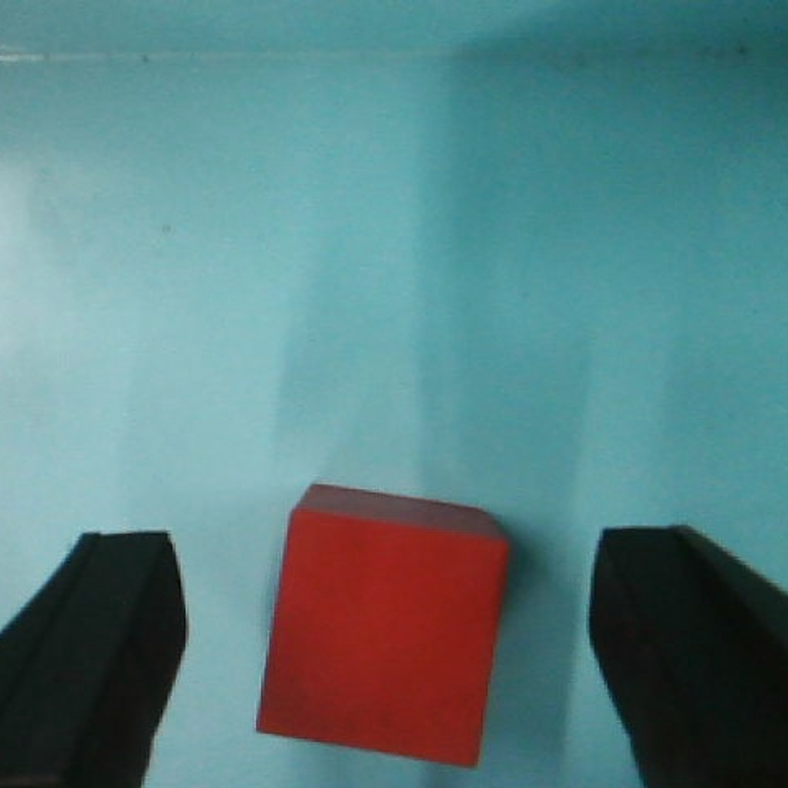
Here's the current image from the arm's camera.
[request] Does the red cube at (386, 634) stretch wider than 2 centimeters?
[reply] Yes
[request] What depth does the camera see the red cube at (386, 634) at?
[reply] Around 14.1 centimeters
